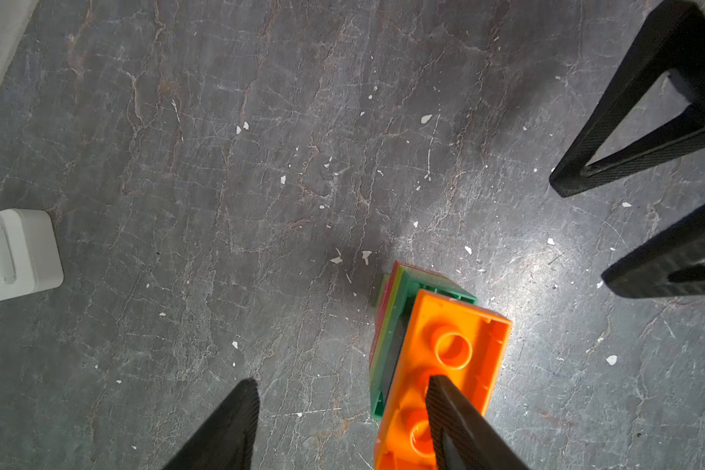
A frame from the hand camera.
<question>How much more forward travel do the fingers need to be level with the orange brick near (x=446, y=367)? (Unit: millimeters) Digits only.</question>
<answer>7</answer>
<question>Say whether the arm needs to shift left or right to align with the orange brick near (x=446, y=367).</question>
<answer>right</answer>
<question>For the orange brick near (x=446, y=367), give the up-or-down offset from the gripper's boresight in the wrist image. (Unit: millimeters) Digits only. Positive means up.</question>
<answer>+5</answer>
